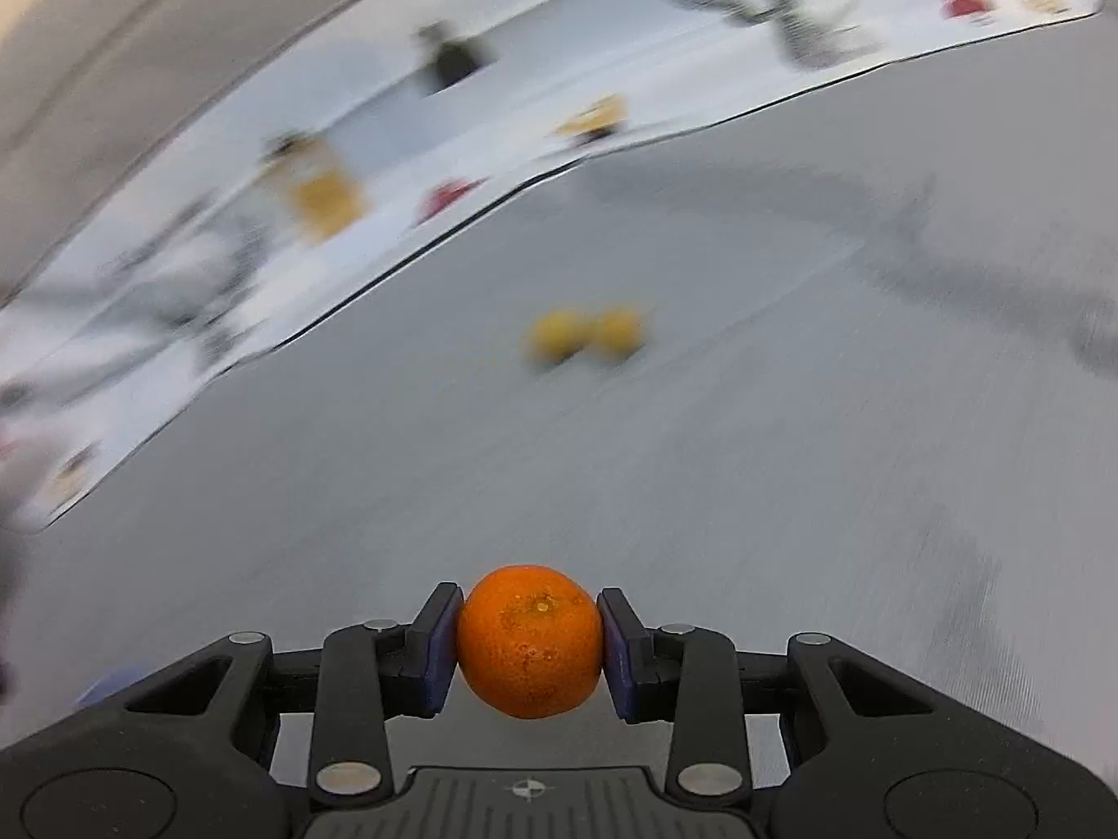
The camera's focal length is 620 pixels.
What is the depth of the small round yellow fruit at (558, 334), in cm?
33.9
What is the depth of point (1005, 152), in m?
0.270
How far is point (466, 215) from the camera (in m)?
0.437
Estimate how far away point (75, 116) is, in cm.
38.6
